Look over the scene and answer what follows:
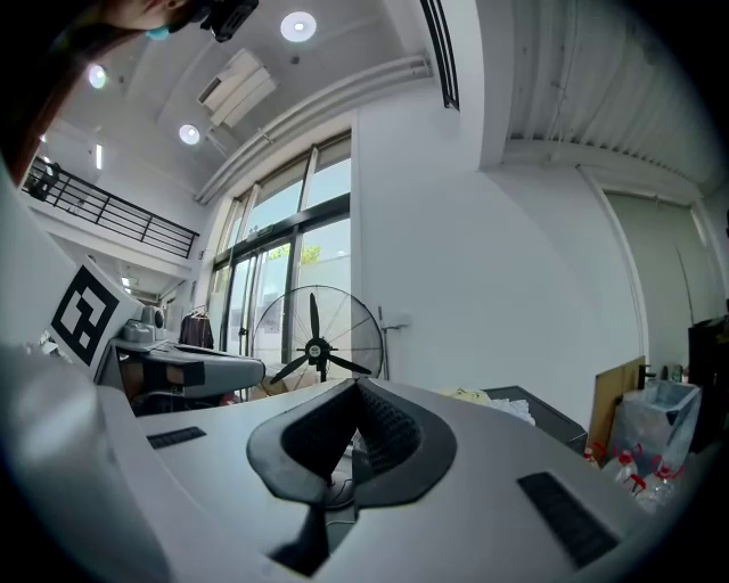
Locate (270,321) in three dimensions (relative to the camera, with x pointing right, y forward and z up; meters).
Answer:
(-1.084, 1.900, -0.336)

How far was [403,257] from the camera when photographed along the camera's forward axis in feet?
3.752

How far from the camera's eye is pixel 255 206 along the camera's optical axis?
284.3 cm

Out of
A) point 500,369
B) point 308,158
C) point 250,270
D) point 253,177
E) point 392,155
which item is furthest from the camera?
point 253,177

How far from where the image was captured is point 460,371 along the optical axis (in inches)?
33.98

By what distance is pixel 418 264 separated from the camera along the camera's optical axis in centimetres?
109.6

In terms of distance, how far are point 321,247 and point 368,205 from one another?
2.511 ft

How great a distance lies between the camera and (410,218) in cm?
118.4

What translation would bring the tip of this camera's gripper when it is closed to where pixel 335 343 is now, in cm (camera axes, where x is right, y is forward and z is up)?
(-17.5, 105.7, -29.4)

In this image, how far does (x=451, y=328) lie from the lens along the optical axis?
3.082 feet

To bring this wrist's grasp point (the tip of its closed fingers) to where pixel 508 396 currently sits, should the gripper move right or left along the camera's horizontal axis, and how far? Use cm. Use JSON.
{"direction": "right", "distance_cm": 56.0}

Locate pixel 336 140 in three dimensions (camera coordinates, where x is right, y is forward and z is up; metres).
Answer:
(-0.432, 2.383, 2.645)

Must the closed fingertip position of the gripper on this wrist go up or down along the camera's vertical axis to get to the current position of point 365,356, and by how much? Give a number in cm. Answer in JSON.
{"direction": "down", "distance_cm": 31.5}

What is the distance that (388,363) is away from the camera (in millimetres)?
1017

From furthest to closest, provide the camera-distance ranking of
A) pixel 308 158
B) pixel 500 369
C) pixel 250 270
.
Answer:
pixel 308 158, pixel 250 270, pixel 500 369

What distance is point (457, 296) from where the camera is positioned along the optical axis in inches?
37.85

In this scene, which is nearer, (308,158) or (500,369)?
(500,369)

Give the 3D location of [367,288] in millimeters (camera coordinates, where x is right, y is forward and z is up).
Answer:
(40, 1203, 34)

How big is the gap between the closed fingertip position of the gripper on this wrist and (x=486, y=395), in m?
0.711

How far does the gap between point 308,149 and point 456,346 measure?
375.4 cm

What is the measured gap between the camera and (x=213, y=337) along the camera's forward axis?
2.417 metres

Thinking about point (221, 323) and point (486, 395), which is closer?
point (486, 395)

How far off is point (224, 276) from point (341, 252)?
2486 millimetres

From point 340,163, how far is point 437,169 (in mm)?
1571

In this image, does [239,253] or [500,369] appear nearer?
[500,369]

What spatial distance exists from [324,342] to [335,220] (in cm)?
146.7

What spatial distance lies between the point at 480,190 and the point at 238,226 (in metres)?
3.913
